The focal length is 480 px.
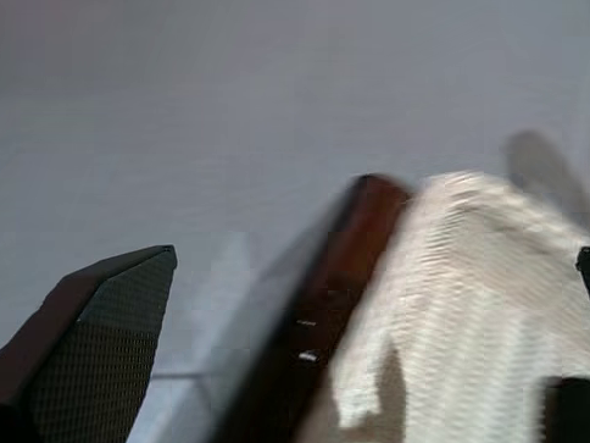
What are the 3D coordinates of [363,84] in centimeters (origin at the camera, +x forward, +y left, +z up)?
(79.3, -11.6, 23.0)

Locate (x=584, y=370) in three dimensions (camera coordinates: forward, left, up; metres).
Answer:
(0.285, -0.181, -0.093)

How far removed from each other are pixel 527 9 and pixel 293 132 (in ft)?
1.868

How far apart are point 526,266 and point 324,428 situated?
15.3 centimetres

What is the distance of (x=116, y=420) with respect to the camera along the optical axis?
0.089 meters

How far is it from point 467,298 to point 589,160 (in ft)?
2.159

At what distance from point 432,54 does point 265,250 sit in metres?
0.479

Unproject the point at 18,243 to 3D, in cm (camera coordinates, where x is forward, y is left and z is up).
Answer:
(62.8, 35.2, -2.8)

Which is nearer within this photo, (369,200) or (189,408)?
(369,200)

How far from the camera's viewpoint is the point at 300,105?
29.98 inches

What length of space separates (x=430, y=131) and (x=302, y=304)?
1.887 feet

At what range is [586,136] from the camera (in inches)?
31.66

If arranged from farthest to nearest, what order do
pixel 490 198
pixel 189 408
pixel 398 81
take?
pixel 398 81 > pixel 189 408 > pixel 490 198

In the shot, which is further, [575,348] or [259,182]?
[259,182]

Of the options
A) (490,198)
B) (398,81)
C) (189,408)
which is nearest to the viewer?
(490,198)

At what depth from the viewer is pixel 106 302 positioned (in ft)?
0.278

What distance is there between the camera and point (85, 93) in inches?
28.67

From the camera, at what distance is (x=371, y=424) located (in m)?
0.251

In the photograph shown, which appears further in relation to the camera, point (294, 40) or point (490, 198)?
point (294, 40)

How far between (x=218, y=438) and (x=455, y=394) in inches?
5.21

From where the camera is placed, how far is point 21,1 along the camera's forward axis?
0.783m

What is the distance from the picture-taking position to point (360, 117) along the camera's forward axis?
764 mm

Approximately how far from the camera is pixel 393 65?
32.19 inches
